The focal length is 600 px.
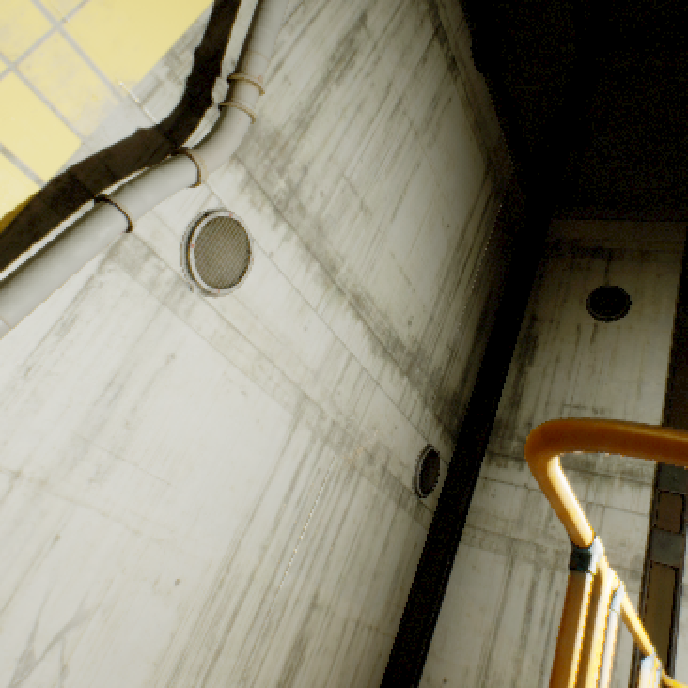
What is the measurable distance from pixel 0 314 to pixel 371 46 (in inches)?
218

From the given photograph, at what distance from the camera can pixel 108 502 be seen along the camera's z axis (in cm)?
541

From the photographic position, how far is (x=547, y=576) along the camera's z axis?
9.37 metres

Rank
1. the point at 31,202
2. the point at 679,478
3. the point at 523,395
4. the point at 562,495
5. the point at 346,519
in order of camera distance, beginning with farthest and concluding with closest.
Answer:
the point at 523,395 → the point at 679,478 → the point at 346,519 → the point at 31,202 → the point at 562,495

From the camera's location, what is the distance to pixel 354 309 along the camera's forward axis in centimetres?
784

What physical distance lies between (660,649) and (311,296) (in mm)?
6694

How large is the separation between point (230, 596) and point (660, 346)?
8.00 meters

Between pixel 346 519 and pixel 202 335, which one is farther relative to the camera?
pixel 346 519

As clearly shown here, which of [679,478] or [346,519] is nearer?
[346,519]

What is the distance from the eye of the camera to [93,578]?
5.42m

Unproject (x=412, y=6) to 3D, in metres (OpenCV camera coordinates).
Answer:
(0.97, -4.86, 8.03)

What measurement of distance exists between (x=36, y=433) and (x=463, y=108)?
26.0 ft

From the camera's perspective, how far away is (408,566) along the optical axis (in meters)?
9.96

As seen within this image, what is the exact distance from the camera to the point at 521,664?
900 centimetres

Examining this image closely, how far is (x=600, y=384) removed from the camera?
10.4 meters

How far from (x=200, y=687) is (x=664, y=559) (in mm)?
6199

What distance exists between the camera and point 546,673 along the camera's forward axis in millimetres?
8796

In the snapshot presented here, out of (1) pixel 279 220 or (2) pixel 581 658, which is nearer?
(2) pixel 581 658

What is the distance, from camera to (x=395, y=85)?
26.0 feet

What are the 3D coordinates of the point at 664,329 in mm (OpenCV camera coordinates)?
(5884, -253, 10322)

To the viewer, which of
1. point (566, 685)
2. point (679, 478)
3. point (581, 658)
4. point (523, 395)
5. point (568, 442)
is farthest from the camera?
point (523, 395)

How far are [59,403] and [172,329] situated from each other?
1058 millimetres

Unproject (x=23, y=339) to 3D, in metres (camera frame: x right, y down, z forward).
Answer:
(-2.17, -0.08, 4.63)
